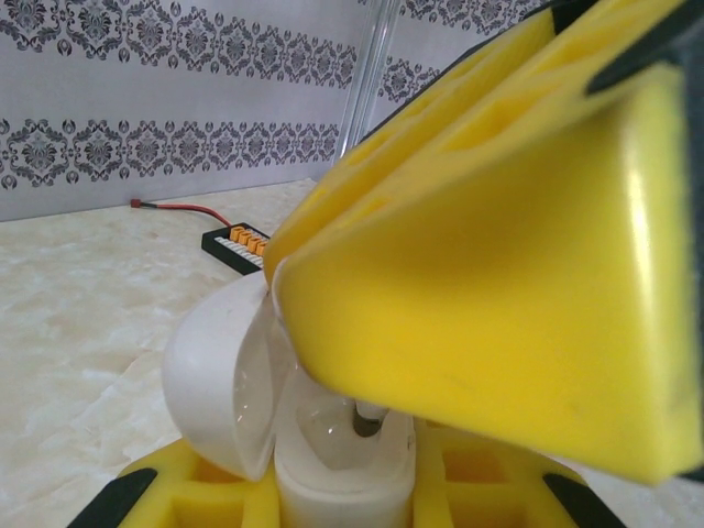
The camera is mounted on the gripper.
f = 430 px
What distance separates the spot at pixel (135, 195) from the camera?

55.2 centimetres.

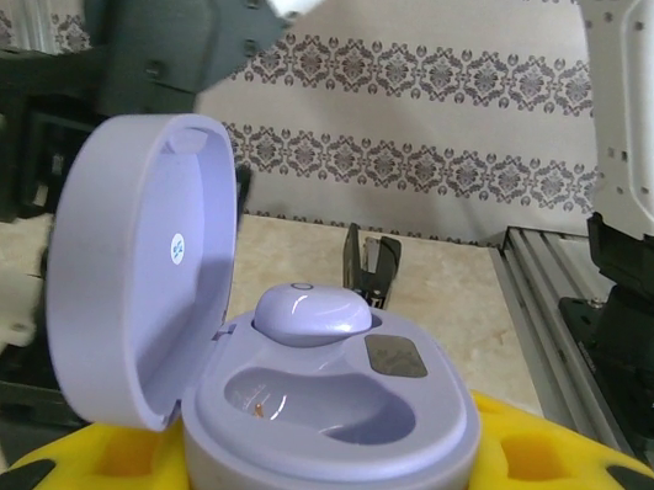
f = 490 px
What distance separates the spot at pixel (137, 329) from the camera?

6.6 centimetres.

